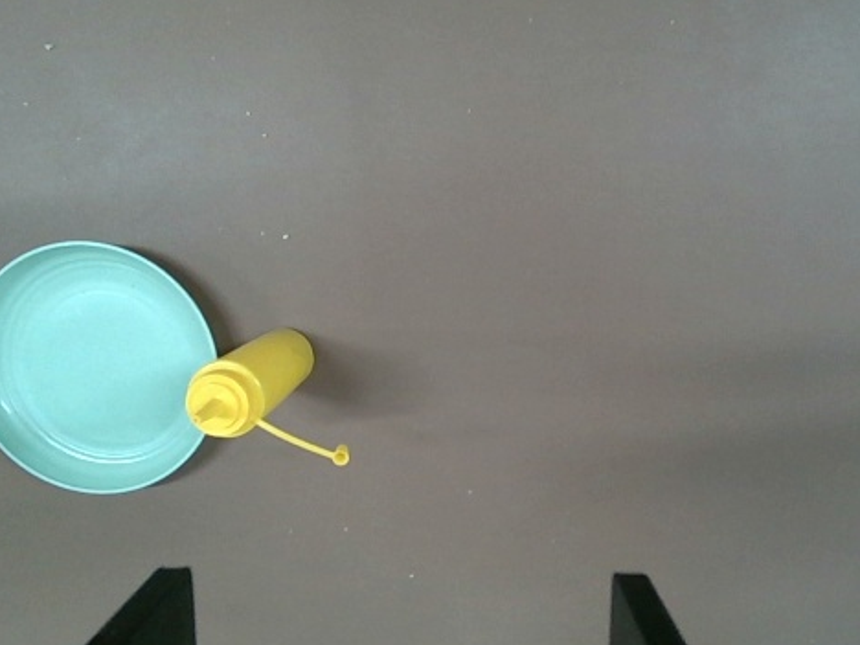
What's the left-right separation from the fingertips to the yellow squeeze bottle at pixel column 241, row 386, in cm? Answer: The off-center distance of the yellow squeeze bottle at pixel column 241, row 386 from the gripper centerline is 11.2 cm left.
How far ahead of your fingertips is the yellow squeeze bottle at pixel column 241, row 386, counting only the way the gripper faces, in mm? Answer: Ignoring sideways offset, the yellow squeeze bottle at pixel column 241, row 386 is ahead of the fingertips along the gripper's axis by 252 mm.
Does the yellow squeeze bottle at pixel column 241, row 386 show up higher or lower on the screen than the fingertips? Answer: The yellow squeeze bottle at pixel column 241, row 386 is higher in the photo.
